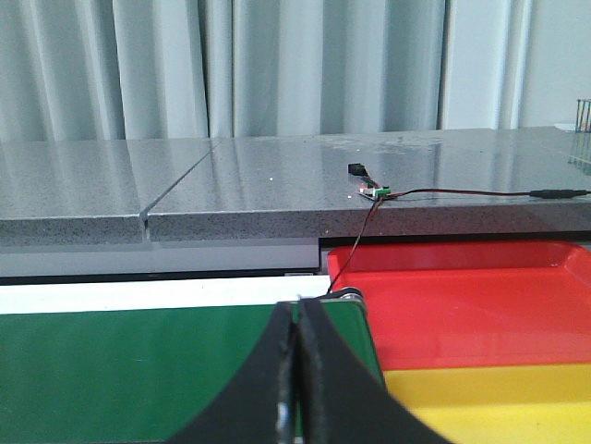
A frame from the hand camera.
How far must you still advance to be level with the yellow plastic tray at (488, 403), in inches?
7.7
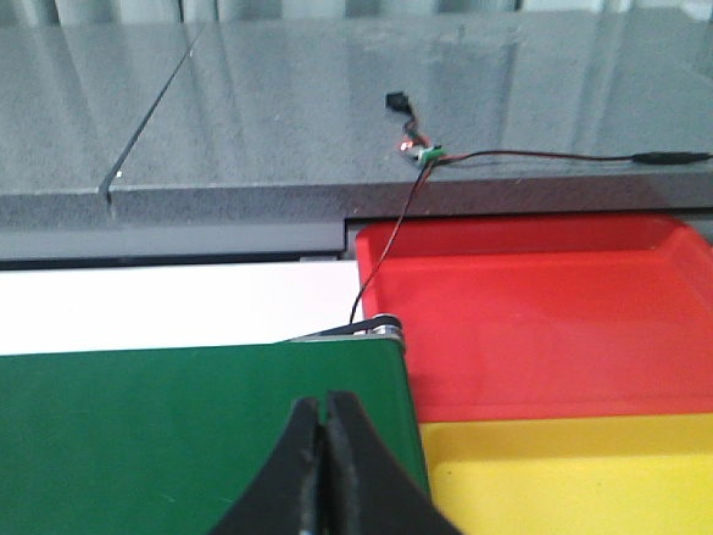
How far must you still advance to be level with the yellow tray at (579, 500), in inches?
8.6
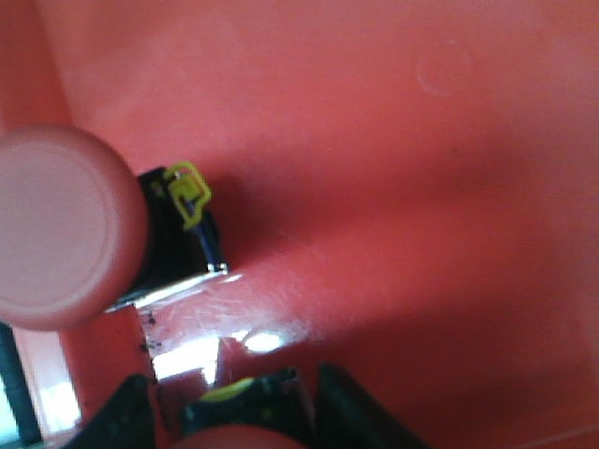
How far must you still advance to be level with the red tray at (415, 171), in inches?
2.8
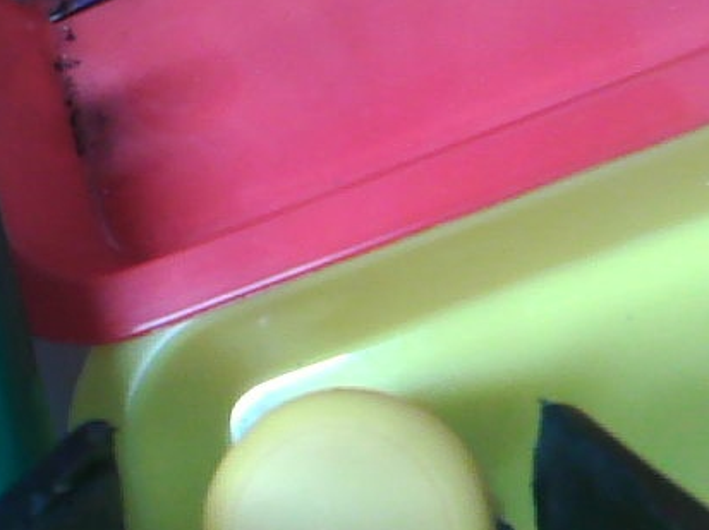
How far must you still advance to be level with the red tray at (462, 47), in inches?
4.5
